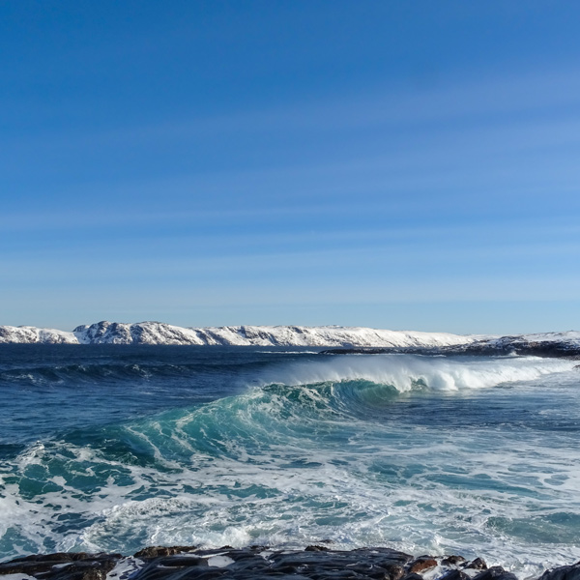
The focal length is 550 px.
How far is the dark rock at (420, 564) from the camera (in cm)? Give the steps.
Opposite edges: (407, 571), (436, 559)
True span ≈ 32.2 cm
Apparent span = sqrt((436 - 407)^2 + (571 - 559)^2) = 31 px
Depth = focal length * true span / apparent span = 550 * 32.2 / 31 = 571.3 cm
